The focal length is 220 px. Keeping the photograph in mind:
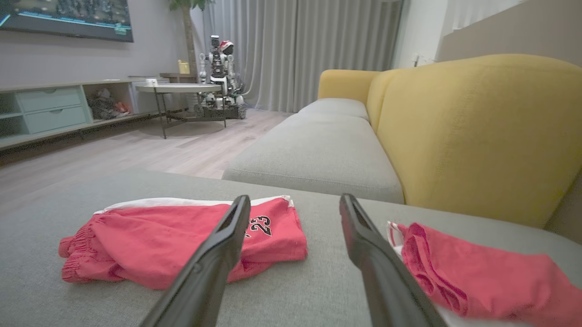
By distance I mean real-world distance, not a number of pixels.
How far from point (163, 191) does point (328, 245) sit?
0.349 meters

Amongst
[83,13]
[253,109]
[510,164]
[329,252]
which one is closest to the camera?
[329,252]

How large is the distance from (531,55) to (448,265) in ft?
1.465

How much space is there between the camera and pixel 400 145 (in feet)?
2.534

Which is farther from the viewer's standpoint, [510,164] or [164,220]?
[510,164]

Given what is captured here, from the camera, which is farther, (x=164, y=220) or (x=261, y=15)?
(x=261, y=15)

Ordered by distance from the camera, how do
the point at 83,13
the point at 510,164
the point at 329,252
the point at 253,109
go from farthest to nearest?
the point at 253,109, the point at 83,13, the point at 510,164, the point at 329,252

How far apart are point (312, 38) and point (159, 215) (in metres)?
3.160

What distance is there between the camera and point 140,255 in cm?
24.7

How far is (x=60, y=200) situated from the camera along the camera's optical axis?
433mm

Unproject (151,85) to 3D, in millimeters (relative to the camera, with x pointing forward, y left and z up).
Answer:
(1869, 1178, 660)

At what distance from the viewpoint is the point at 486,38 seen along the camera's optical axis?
846 millimetres

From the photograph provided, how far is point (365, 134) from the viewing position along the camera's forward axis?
1012 mm

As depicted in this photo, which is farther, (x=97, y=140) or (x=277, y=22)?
(x=277, y=22)

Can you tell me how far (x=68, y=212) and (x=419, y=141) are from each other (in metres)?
0.786

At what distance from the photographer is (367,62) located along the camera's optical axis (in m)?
2.812

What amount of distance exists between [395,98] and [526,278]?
0.954 m

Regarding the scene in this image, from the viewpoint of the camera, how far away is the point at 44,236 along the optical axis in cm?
33.0

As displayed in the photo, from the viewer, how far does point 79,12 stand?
1796mm

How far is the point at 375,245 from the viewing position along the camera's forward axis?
7.7 centimetres

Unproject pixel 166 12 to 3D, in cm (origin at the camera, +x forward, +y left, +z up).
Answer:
(265.0, 150.7, 182.4)

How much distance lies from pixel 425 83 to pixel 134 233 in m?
0.780

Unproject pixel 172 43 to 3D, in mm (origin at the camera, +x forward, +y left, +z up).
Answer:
(2777, 1485, 1504)
